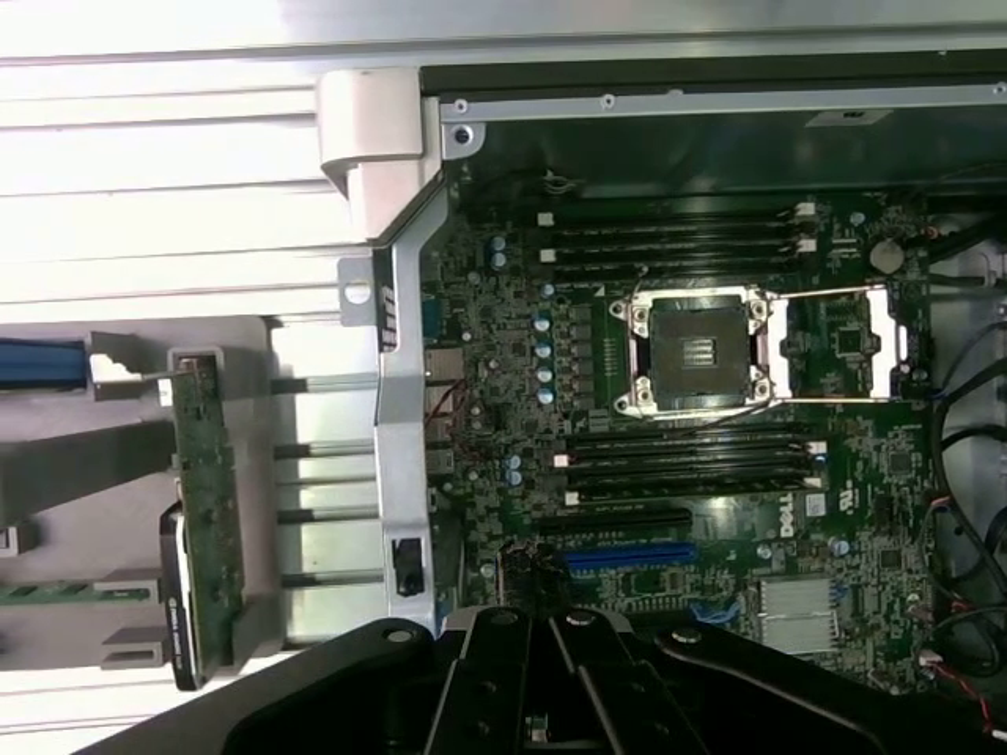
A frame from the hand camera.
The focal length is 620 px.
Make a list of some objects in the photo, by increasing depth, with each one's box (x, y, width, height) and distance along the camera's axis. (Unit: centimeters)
- blue plastic part: [0, 338, 88, 52], 28.6 cm
- black cable: [461, 165, 104, 36], 29.9 cm
- blue plastic part: [422, 299, 20, 41], 34.9 cm
- green motherboard: [422, 193, 509, 498], 35.7 cm
- blue plastic part: [689, 601, 52, 25], 36.2 cm
- blue plastic part: [563, 543, 136, 28], 36.3 cm
- black cable: [916, 505, 44, 97], 36.4 cm
- black cable: [927, 214, 80, 50], 37.2 cm
- black cable: [928, 274, 79, 17], 37.9 cm

